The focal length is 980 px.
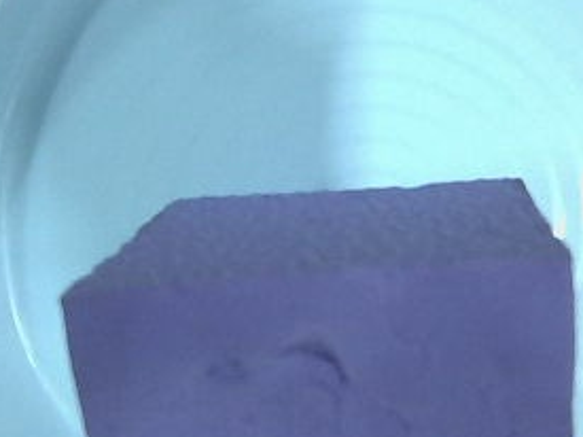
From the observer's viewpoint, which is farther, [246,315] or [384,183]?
[384,183]

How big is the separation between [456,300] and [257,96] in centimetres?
12.2

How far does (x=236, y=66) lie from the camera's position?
225 millimetres

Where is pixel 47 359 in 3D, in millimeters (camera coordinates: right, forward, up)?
(-59, 238, -34)

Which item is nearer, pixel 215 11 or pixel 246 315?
pixel 246 315

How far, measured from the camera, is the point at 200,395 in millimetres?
118

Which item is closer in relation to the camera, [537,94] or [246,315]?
[246,315]

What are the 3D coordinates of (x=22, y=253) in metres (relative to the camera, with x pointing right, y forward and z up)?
(-0.064, 0.232, -0.008)

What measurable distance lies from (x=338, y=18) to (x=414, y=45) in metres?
0.019

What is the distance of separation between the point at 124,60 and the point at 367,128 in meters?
0.059

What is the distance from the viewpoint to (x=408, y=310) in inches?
4.54

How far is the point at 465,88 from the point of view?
231mm

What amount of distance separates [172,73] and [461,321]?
127mm

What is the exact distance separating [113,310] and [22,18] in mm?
117

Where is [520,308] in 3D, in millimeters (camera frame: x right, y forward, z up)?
(26, 115, -10)

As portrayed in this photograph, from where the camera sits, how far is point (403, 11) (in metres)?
0.224

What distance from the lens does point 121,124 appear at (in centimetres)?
22.6

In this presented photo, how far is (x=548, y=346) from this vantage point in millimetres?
116

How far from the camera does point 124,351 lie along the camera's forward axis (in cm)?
11.7

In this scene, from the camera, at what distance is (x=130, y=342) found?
11.7cm

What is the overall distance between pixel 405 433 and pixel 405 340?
1.2 cm
